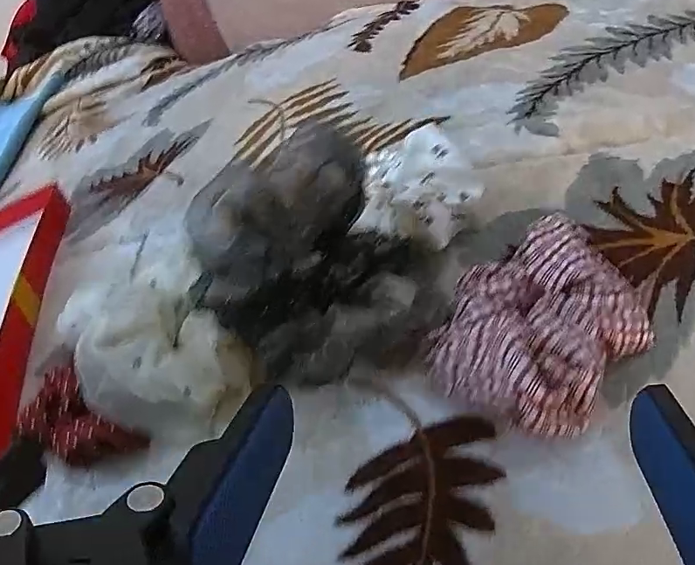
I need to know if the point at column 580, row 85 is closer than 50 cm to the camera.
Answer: yes
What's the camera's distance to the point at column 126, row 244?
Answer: 36.4 cm from the camera.
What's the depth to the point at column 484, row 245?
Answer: The camera is 25.5 cm from the point at column 484, row 245.
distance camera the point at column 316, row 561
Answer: Roughly 17.9 cm.
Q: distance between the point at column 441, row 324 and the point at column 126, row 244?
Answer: They're about 25.4 cm apart.
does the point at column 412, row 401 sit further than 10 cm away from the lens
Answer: yes
